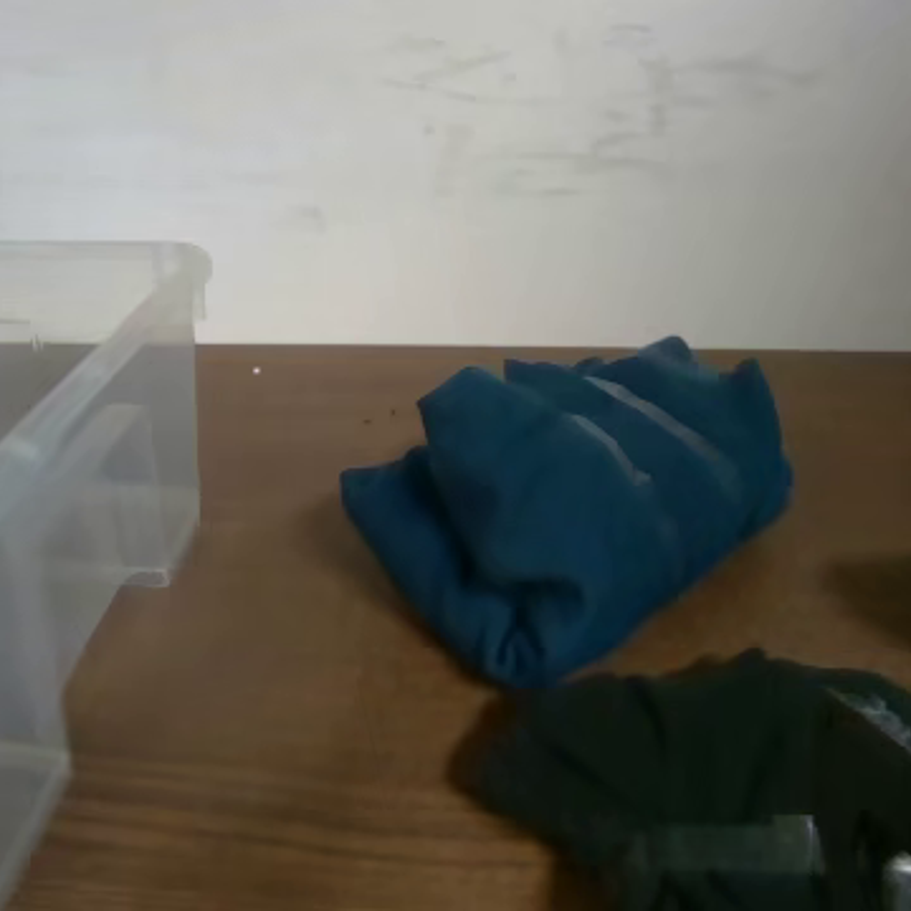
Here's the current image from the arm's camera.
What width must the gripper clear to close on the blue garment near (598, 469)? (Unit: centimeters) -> 11.1
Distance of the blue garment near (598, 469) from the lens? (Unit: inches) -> 12.0
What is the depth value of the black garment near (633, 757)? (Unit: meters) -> 0.255
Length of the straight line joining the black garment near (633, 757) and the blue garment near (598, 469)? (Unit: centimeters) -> 10.2
